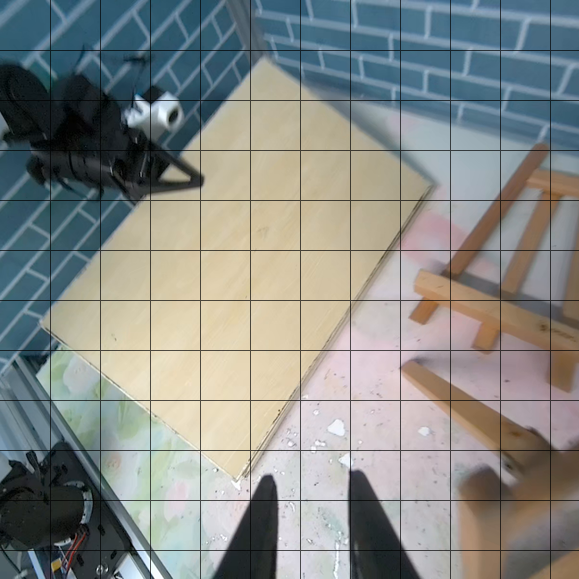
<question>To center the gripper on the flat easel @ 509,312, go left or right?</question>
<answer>Right.</answer>
